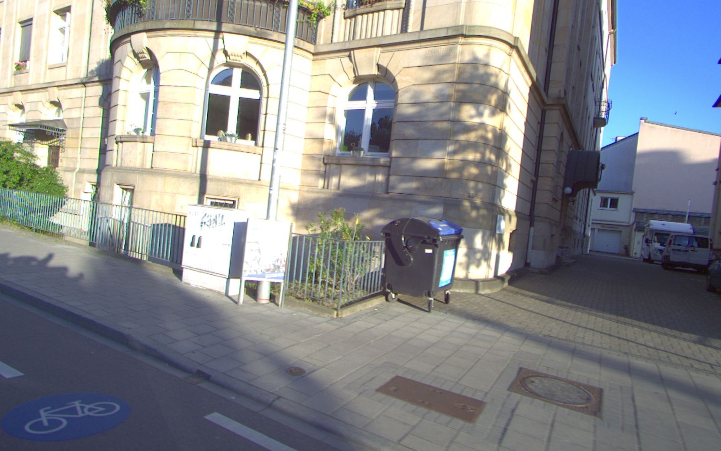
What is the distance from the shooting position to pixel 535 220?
13442 mm

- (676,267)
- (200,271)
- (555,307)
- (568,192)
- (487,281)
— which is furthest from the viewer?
(676,267)

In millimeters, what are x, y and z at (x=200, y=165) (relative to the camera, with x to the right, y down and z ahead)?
(-3953, -1420, 10481)

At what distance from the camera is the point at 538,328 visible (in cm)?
681

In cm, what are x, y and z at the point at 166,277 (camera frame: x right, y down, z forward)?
(-357, 92, 781)

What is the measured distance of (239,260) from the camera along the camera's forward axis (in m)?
6.98

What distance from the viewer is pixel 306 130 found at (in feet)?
36.9

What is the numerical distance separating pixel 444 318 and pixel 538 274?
24.3ft

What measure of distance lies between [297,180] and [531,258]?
750cm

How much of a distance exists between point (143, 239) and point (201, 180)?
7.39 ft

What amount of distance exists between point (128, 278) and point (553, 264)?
523 inches

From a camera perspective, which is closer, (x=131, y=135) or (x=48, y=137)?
(x=131, y=135)

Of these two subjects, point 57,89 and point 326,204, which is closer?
point 326,204

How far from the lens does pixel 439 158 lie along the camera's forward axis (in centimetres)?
939

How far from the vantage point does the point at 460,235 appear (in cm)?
767

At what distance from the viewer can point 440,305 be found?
25.1ft

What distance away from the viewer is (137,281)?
7179 millimetres

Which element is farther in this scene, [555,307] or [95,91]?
[95,91]

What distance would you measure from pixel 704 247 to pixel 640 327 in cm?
2051

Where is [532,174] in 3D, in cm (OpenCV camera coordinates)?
(524, -149, 1329)

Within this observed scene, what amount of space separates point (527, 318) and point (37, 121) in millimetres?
21921

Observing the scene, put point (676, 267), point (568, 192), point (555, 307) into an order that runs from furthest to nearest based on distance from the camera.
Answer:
point (676, 267) > point (568, 192) > point (555, 307)

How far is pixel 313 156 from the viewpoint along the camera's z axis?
36.5ft
